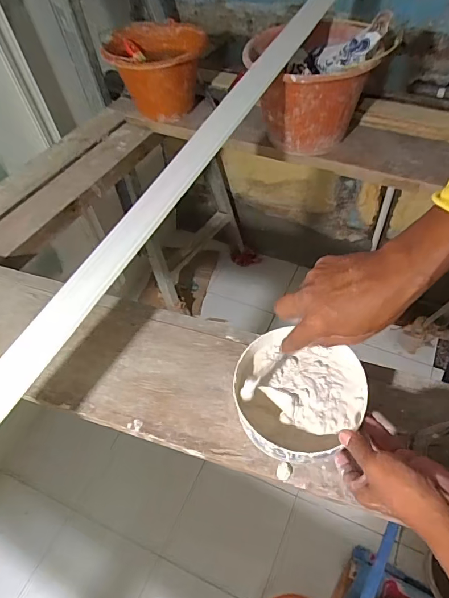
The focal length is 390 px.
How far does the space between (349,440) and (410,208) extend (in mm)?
1562

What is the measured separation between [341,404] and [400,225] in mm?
1508

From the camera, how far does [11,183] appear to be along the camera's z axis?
0.99 m

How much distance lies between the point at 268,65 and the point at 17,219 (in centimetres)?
64.8

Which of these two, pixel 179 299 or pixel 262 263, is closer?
pixel 179 299

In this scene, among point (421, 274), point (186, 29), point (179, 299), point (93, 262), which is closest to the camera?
point (421, 274)

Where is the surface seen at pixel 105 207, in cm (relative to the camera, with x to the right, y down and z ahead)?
(-45.6, -34.8, 156.7)

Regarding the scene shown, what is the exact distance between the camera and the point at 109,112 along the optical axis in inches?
46.67

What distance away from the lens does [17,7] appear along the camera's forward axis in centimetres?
125.2

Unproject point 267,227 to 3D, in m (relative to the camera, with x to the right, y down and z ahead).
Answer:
(0.239, -0.376, 2.118)

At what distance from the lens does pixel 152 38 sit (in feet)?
3.56

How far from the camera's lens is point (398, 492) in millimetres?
351

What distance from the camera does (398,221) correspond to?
1.77m

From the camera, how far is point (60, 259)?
1.67 meters

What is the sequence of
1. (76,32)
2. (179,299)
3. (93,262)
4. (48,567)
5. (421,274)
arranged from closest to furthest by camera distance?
1. (421,274)
2. (93,262)
3. (76,32)
4. (48,567)
5. (179,299)

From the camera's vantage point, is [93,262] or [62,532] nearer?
[93,262]

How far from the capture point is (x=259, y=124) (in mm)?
1026

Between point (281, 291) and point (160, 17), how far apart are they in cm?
127.4

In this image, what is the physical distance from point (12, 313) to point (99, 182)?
0.46 m

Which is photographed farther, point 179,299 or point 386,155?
point 179,299

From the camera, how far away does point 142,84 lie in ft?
3.31

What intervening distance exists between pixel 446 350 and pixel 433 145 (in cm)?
119.5

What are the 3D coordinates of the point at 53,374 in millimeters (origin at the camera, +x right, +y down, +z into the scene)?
(-261, 121, 605)
